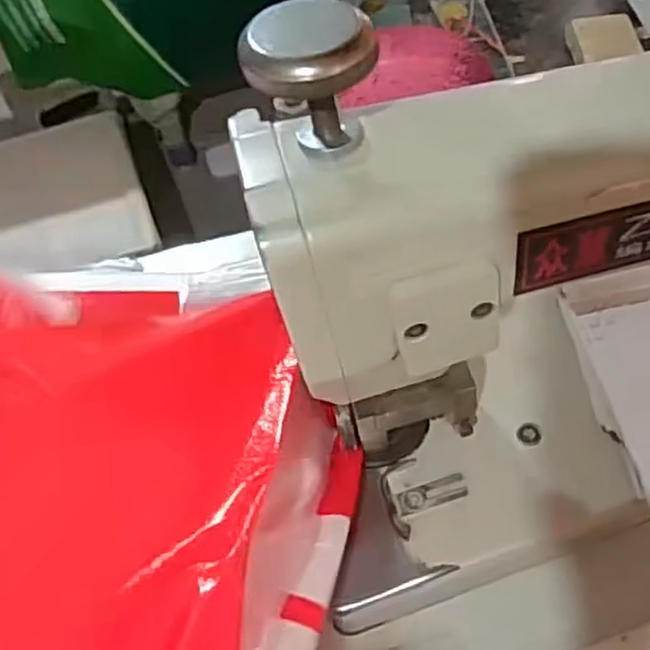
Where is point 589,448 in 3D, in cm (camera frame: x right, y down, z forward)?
(18.2, 8.5, 46.0)

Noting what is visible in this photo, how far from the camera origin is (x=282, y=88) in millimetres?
281

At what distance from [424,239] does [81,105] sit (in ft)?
5.519

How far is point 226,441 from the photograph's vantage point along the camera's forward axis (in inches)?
16.38

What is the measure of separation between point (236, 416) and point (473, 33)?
117.0 centimetres

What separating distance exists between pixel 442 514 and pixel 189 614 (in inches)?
6.54

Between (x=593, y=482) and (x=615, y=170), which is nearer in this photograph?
(x=615, y=170)

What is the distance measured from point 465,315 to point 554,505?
0.181 m

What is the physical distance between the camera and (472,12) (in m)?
1.398

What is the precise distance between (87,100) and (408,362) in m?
1.655

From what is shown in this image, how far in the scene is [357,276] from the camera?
1.024 feet

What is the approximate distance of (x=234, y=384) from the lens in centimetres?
43.2

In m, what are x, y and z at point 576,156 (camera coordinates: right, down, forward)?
(0.111, -0.074, 0.297)

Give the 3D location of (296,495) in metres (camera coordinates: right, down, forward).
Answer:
(-0.012, 0.103, 0.444)

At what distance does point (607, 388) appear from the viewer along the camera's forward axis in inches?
18.64

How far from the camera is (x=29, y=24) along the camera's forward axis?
1.572 m

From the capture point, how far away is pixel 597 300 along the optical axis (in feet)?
1.690

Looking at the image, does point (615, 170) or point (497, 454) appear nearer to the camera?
point (615, 170)

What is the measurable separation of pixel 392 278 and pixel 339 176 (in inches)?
1.91

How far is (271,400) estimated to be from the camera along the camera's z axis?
0.431 meters
